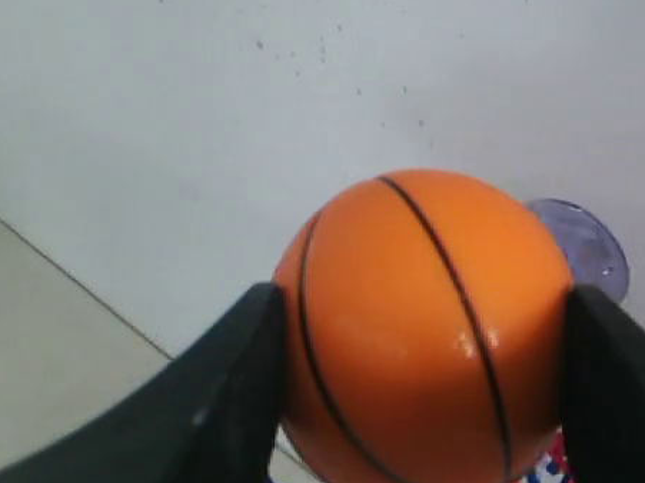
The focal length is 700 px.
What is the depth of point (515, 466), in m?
0.107
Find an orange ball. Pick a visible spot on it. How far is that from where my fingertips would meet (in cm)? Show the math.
Where the fingertips would meet: pixel (425, 335), depth: about 12.0 cm
Orange ball: pixel (425, 283), depth: about 10.4 cm
Ahead = object depth - fingertip depth = 10.4 - 12.0 = -1.6 cm
Right of the fingertips: about 0.0 cm
Down from the fingertips: about -1.2 cm
Straight-line distance = sqrt(ahead^2 + right^2 + down^2) = sqrt((-1.6)^2 + 0.0^2 + (-1.2)^2) = 2.0 cm
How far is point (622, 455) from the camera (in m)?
0.088
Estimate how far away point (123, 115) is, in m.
0.402
